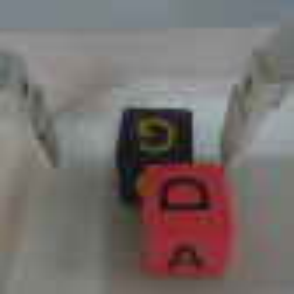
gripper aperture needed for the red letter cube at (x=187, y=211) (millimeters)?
Close to 32 mm.
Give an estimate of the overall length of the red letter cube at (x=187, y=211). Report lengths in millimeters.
46 mm.
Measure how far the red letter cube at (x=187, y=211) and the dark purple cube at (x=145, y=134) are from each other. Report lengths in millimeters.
About 45 mm apart.
